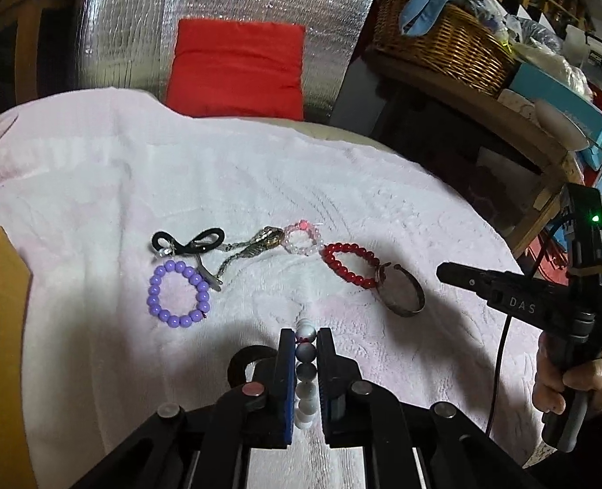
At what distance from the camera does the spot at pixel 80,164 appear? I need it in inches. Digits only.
12.6
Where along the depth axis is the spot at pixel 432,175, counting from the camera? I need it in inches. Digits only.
23.2
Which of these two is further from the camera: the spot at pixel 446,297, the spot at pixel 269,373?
spot at pixel 446,297
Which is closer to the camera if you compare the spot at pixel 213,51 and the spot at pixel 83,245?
spot at pixel 83,245
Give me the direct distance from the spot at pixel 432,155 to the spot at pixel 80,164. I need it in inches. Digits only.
42.2
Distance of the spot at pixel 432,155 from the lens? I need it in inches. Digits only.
36.3
